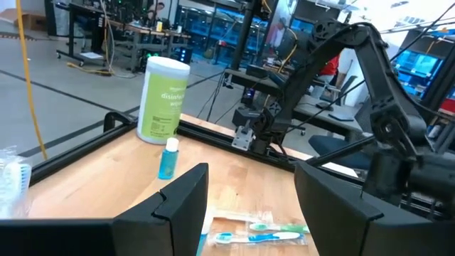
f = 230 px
What's the spacing between the jaw tips and the toothbrush seen at (x=225, y=238)? No need to be exact. Approximately 32 centimetres
What's the spacing between the jaw tips and the small bottle seen at (x=168, y=163)? No need to be exact. Approximately 40 centimetres
